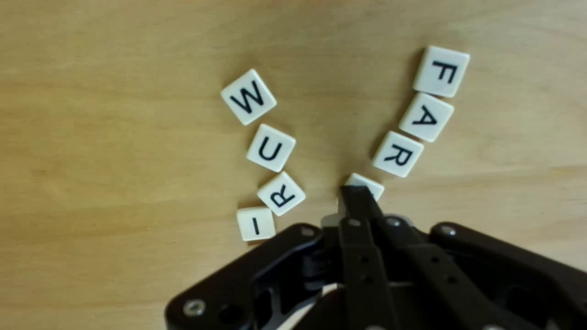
- I need to know which of the spot at pixel <68, 307> and the spot at pixel <134, 162> is farther from the camera.
= spot at pixel <68, 307>
- How far does the camera sit from the spot at pixel <469, 24> in m? Digits only.
= 0.140
- Which one is closer up, the spot at pixel <433, 133> or the spot at pixel <466, 255>?
= spot at pixel <466, 255>
